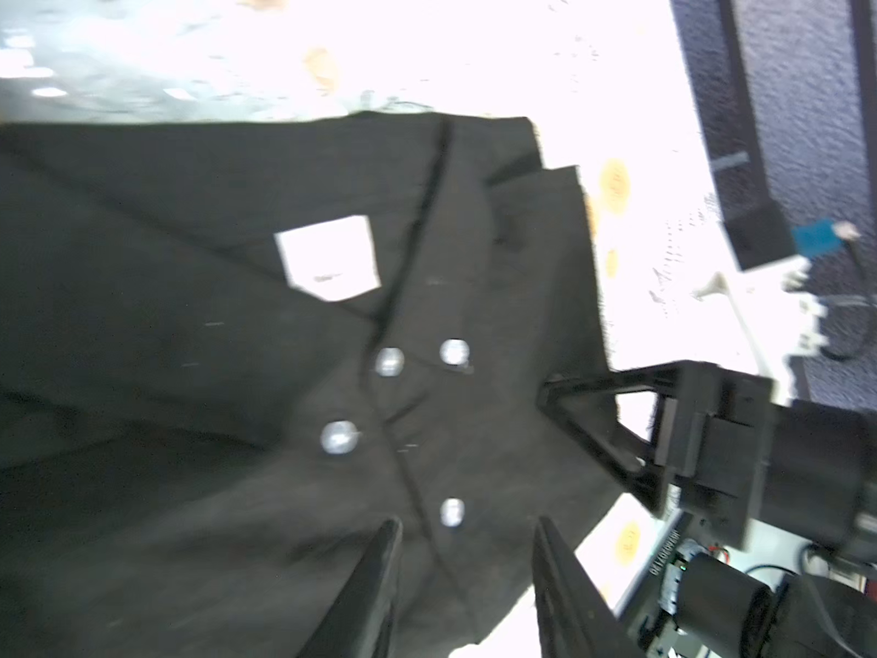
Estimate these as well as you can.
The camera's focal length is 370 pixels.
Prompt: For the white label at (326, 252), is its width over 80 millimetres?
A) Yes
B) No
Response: B) No

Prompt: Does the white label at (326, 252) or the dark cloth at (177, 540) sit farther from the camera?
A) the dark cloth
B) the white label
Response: B) the white label

